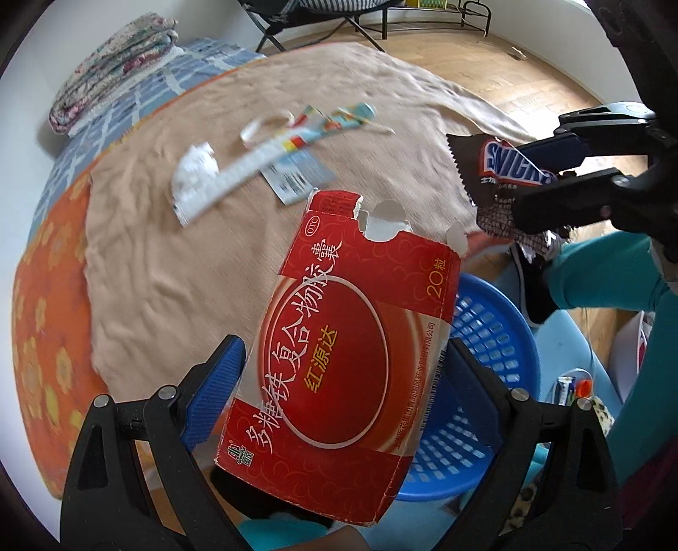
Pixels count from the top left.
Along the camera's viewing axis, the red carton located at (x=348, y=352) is 0.10 meters out.
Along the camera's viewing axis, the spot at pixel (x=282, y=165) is 0.26 meters out.
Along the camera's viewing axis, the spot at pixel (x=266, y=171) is 0.26 meters out.
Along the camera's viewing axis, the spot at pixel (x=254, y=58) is 0.51 meters out.
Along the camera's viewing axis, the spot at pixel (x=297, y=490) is 0.08 meters out.
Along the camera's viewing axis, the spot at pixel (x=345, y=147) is 0.27 meters out.
